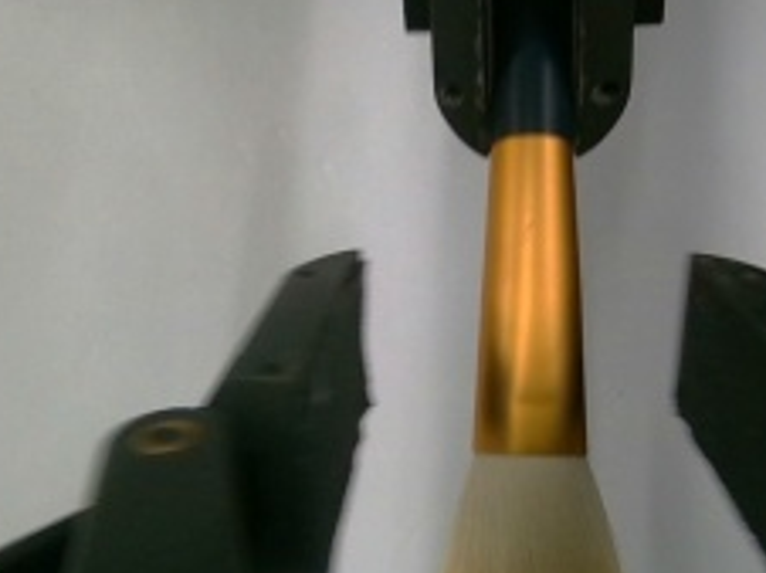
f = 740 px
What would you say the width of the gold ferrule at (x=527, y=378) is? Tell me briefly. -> To grasp the gold ferrule at (x=527, y=378), the gripper must open about 1.3 centimetres.
